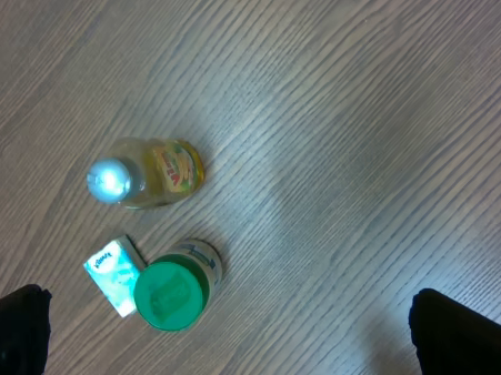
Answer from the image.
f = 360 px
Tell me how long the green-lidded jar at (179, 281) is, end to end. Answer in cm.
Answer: 9.7cm
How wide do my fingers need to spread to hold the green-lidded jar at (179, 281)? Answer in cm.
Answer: 6.2cm
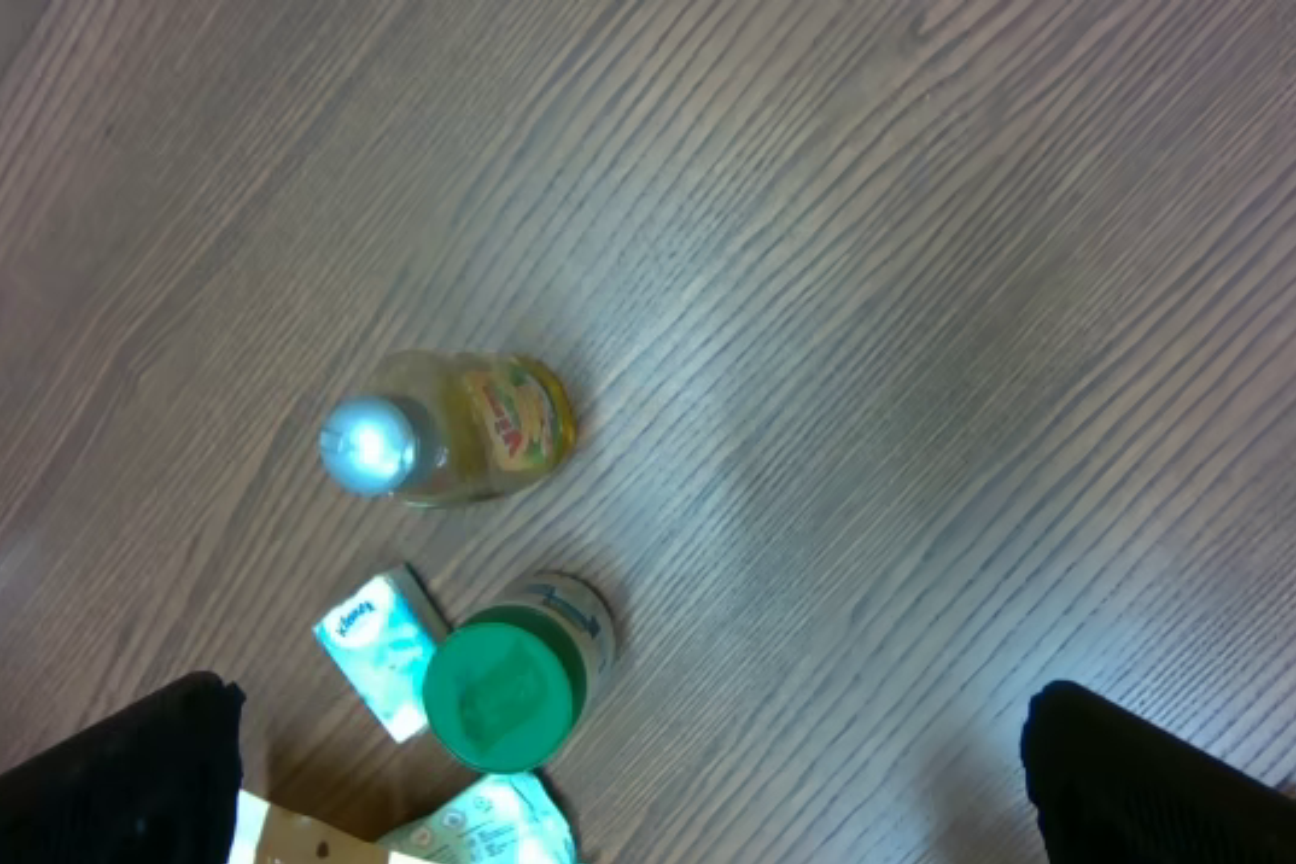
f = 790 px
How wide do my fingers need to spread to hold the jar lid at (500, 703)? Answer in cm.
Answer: 6.5cm
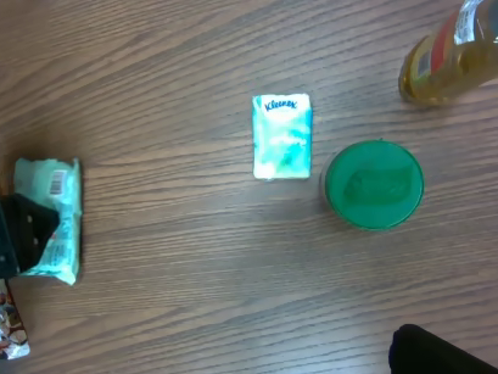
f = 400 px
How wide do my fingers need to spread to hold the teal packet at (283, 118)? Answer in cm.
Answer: 5.0cm
